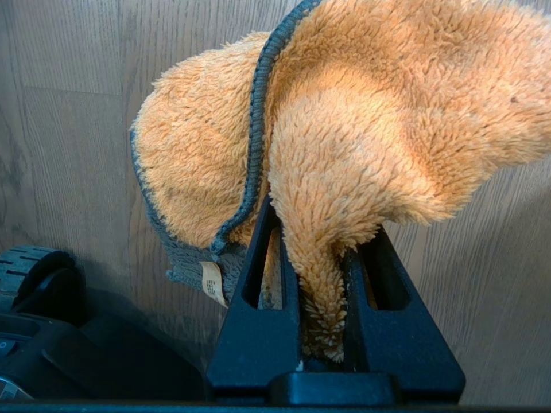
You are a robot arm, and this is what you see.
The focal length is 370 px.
Of the pair the point at (0, 249) and the point at (134, 65), the one farther out is the point at (0, 249).
Measured from the camera, the point at (121, 32) is 43.0 centimetres away.
The camera depth at the point at (480, 242) is 46.4 centimetres.
